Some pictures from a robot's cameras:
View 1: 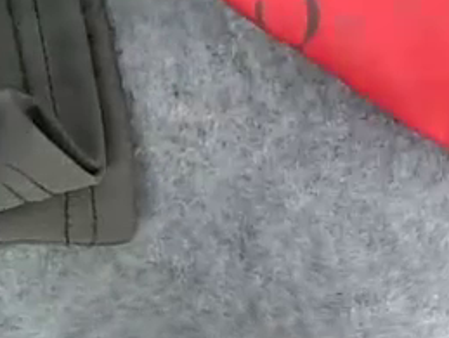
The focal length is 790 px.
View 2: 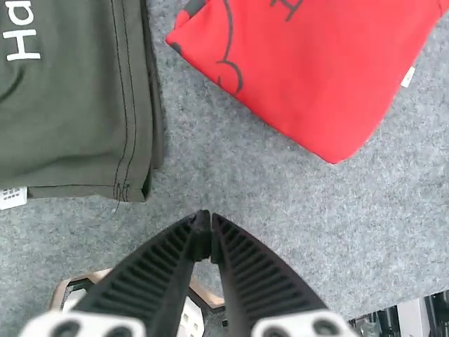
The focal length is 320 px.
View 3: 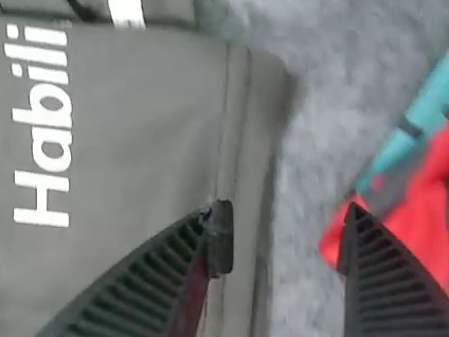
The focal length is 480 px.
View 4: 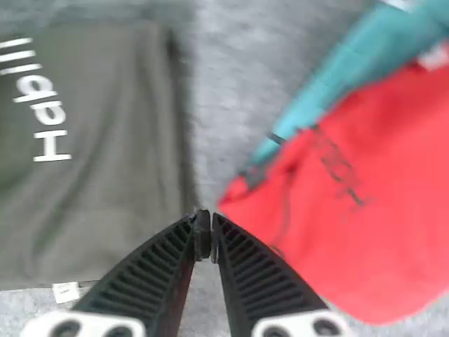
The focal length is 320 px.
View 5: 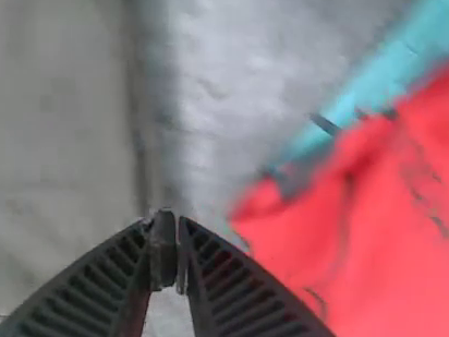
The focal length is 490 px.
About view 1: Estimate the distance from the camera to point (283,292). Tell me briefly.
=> The depth of point (283,292) is 23.2 cm.
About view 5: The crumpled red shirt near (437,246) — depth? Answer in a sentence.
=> Along the camera's viewing axis, the crumpled red shirt near (437,246) is 19.9 cm out.
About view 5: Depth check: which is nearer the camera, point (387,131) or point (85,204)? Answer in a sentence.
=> Between point (387,131) and point (85,204), the one closer to the camera is point (387,131).
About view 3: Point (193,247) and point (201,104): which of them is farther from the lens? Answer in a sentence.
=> Given point (193,247) and point (201,104), the farther one from the lens is point (201,104).
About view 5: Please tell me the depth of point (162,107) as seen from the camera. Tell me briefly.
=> Point (162,107) sits 19.9 cm from the camera.
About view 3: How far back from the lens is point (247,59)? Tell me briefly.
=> The camera is separated from point (247,59) by 17.1 cm.
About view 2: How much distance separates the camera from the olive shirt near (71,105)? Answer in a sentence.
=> Measured from the camera, the olive shirt near (71,105) is 21.7 cm away.
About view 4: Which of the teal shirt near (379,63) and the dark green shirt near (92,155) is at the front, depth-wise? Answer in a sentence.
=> Weighing the teal shirt near (379,63) against the dark green shirt near (92,155) for camera distance, the nearer is the teal shirt.
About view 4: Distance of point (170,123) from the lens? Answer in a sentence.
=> Judging by eye, point (170,123) is 19.5 cm from the camera.
